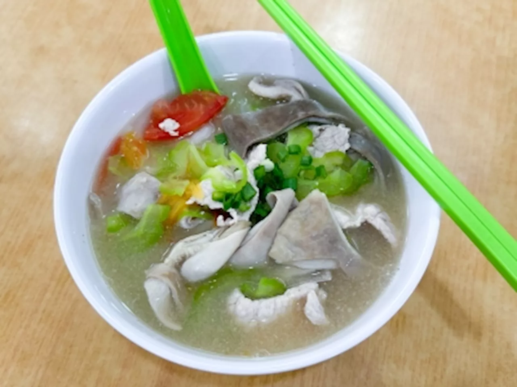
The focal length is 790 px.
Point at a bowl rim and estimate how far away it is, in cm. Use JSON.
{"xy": [236, 361], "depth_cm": 34.0}
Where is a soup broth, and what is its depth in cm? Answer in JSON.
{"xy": [217, 292], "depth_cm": 38.6}
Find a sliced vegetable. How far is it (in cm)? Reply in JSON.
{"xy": [184, 113], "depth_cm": 43.3}
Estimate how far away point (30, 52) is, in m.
0.485
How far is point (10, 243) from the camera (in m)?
0.416
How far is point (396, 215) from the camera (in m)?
0.402
